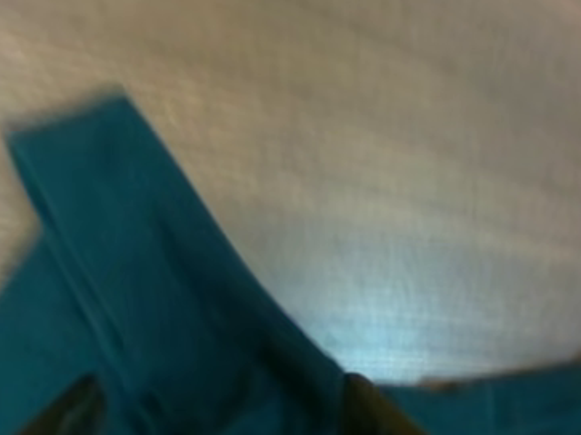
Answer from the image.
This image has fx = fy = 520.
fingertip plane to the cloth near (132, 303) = 6.9cm.
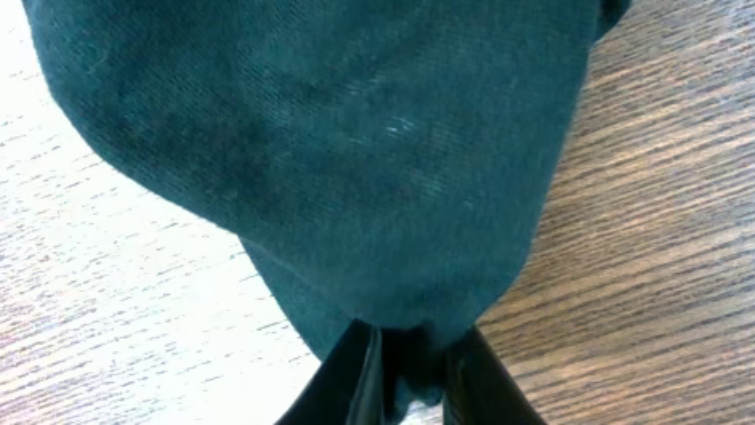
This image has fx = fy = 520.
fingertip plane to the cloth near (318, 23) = 0.5cm.
